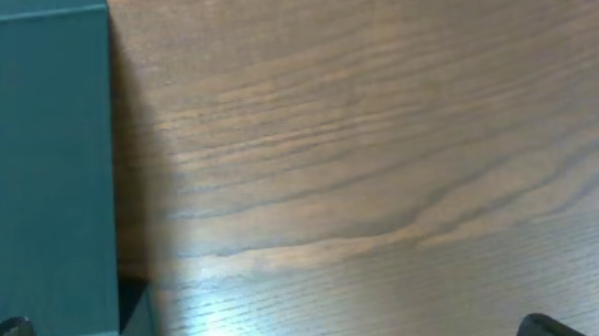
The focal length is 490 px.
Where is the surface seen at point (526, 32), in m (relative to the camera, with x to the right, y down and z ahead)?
(0.142, -0.085, 0.316)

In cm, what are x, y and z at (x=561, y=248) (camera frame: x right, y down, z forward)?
(17.5, 5.4, 33.7)

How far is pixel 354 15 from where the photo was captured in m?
0.300

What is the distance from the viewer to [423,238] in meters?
0.323

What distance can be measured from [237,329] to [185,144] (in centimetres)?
12.3

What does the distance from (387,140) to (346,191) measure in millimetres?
41

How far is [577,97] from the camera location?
1.067 ft

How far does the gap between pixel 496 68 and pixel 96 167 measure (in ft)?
0.804

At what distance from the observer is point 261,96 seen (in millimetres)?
298

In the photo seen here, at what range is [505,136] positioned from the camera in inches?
12.68

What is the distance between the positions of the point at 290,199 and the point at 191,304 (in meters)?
0.092

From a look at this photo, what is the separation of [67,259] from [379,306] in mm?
196

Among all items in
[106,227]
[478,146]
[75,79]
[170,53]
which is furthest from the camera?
[478,146]

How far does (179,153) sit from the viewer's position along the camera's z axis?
0.295 m

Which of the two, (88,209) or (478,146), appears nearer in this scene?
(88,209)

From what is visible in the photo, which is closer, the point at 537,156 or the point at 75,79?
the point at 75,79

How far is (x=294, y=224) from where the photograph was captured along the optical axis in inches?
12.21

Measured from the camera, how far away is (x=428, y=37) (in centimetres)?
30.8

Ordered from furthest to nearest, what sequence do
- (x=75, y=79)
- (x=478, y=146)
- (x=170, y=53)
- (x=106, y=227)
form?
(x=478, y=146) > (x=170, y=53) > (x=75, y=79) > (x=106, y=227)

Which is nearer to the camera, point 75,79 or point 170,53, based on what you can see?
point 75,79

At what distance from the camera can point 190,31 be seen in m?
0.288

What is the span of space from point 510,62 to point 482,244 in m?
0.118

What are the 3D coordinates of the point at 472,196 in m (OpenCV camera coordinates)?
(0.111, 0.018, 0.324)
